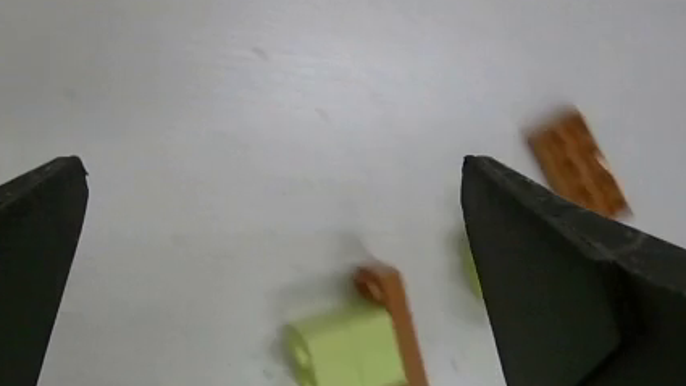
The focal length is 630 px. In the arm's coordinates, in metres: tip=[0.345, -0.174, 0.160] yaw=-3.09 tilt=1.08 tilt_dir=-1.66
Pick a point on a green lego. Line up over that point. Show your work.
Green lego: at (344, 354)
Spot straight below the gripper: (198, 190)
Offset right in the image: about 0.060 m
Offset up in the image: about -0.070 m
Image right, in the arm's axes = (cos(yaw), sin(yaw)) = (cos(-3.09), sin(-3.09)) = (-0.999, -0.052)
Image up, in the arm's axes = (-sin(yaw), cos(yaw)) = (0.052, -0.999)
Move = offset right * image right + offset up * image up = 0.060 * (-0.999, -0.052) + (-0.070) * (0.052, -0.999) = (-0.064, 0.067) m
Target = tip + move = (0.345, -0.174) + (-0.064, 0.067) = (0.281, -0.107) m
Distance to move = sqrt((-0.064)^2 + 0.067^2) = 0.093 m
Lined up before moving (within 0.02 m)? 0.093 >= 0.02, so no
